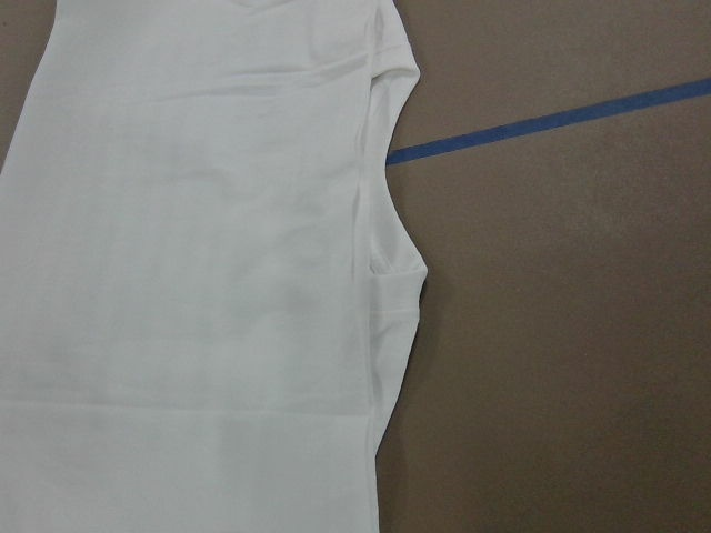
The estimated depth of the spot at pixel (x=73, y=152) from the camera is 41.6 cm.
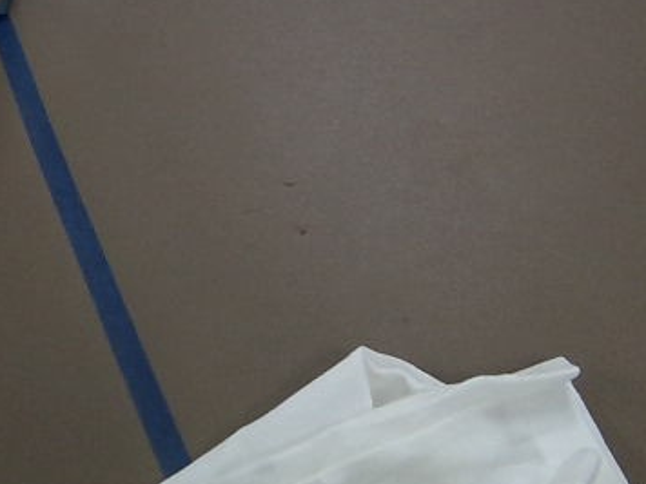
The estimated depth of the spot at pixel (x=296, y=454) from the camera is 26.9 cm.
